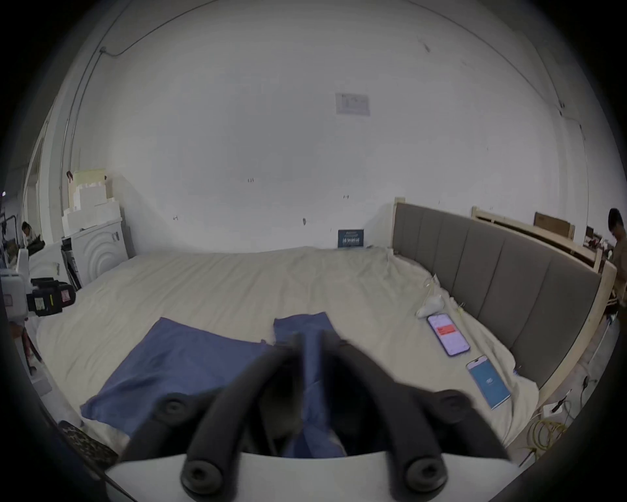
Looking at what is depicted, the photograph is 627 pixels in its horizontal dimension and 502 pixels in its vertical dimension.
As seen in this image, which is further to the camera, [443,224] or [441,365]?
[443,224]

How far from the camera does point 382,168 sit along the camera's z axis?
3.592 ft

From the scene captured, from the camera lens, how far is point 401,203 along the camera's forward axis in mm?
1008

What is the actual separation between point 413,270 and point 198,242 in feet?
4.525

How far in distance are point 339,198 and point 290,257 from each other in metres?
0.486

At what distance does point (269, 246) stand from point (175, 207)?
0.799 meters

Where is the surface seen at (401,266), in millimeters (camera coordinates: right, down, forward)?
(419, 71, 822)

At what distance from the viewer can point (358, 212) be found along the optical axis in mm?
1187

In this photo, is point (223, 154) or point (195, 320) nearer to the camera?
point (195, 320)

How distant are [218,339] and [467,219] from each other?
0.870 meters

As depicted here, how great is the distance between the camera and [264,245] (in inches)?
48.38

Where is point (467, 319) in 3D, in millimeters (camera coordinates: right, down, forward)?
(467, 206, 412)

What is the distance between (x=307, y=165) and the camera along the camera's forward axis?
3.540 feet

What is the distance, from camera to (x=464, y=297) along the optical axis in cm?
47.6

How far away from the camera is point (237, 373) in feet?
1.117

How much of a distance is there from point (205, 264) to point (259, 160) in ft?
2.351

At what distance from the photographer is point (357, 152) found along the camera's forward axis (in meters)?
1.059

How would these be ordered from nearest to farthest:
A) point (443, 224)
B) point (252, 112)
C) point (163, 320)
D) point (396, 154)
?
point (163, 320) → point (443, 224) → point (252, 112) → point (396, 154)

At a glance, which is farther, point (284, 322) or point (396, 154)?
point (396, 154)

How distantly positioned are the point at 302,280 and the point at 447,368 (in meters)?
0.615

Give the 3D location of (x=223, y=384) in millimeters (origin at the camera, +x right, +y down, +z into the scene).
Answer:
(-199, 292, 307)

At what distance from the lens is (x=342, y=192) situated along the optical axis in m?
1.143

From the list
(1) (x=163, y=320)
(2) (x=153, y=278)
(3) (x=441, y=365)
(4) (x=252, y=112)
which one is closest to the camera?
(3) (x=441, y=365)
